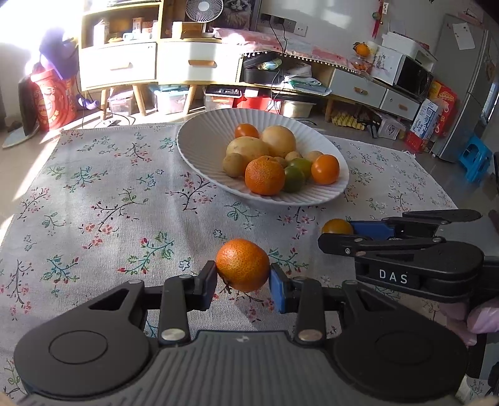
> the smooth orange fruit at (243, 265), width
35 millimeters.
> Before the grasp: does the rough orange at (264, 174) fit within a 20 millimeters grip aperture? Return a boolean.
False
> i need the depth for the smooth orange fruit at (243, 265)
136 millimeters.
